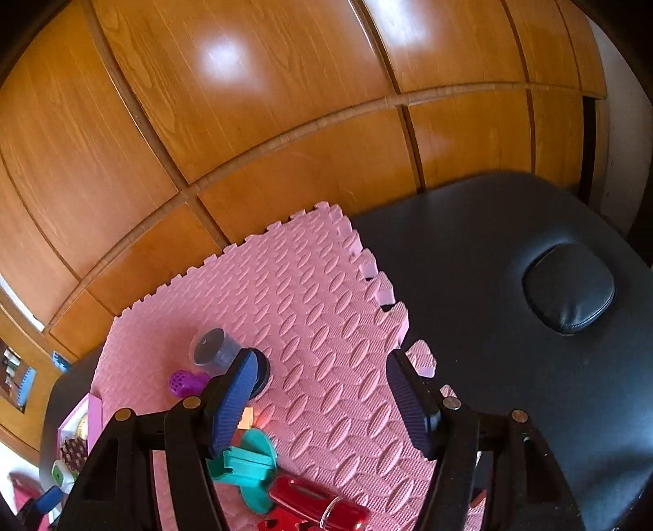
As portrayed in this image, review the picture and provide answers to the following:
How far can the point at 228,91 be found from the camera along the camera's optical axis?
271 mm

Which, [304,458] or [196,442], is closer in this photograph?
[196,442]

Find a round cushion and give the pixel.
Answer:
(569,294)

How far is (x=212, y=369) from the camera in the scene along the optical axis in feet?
0.623

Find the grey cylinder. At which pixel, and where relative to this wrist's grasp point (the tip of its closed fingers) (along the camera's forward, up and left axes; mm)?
(212, 347), offset (60, -15, 91)

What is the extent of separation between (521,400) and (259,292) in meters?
0.314

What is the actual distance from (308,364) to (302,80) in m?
0.383

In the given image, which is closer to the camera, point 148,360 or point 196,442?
point 196,442

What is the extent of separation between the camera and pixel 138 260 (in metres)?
0.410

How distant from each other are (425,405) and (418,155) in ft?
1.463

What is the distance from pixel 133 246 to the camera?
0.388 metres

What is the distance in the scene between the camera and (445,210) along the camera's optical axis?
0.334 metres

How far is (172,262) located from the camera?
0.434 metres

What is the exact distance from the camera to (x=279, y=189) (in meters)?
0.396

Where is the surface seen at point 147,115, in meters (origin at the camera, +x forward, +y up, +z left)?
(0.252, 0.264, 0.270)

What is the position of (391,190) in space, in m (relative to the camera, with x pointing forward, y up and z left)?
(0.431, 0.176, -0.131)

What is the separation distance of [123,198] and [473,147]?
677 mm

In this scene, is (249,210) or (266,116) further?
(249,210)

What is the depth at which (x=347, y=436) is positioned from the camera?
16.3cm

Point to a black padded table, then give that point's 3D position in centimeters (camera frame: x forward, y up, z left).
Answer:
(509, 253), at (24.4, 3.8, -23.2)
